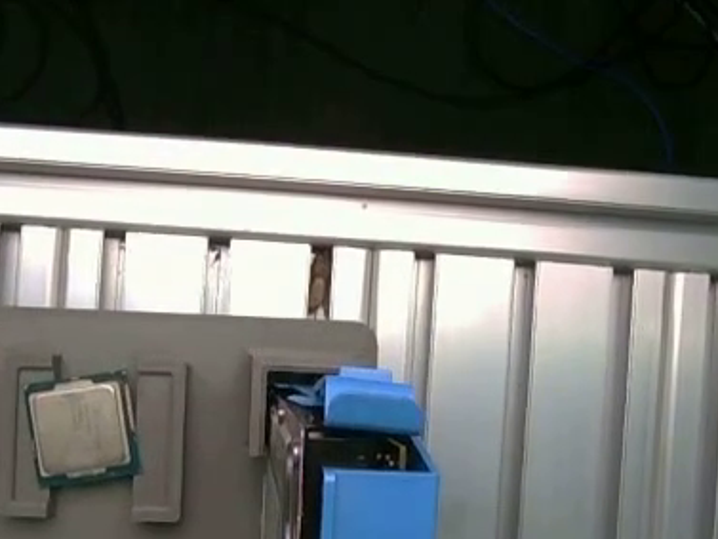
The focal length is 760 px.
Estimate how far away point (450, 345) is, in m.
0.293
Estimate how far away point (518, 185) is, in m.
0.291
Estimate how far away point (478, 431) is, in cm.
29.3
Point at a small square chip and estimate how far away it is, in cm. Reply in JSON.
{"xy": [84, 437], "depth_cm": 26.5}
